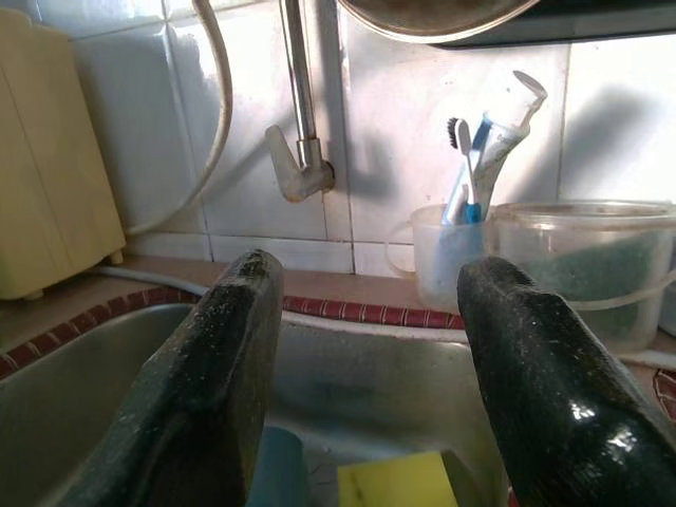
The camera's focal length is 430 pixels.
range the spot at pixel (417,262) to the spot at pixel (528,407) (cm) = 31.1
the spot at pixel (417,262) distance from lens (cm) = 37.2
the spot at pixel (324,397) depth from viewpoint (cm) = 41.1
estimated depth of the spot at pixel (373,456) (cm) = 39.4
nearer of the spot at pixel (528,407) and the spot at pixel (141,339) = spot at pixel (528,407)
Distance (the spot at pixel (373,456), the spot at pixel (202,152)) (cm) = 36.7
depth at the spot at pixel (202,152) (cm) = 48.3
